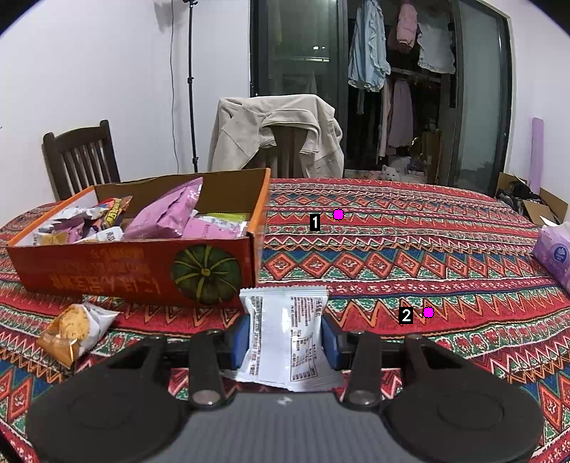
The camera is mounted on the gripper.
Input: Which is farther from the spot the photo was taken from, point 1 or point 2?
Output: Point 1
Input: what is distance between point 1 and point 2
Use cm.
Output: 22.8 cm
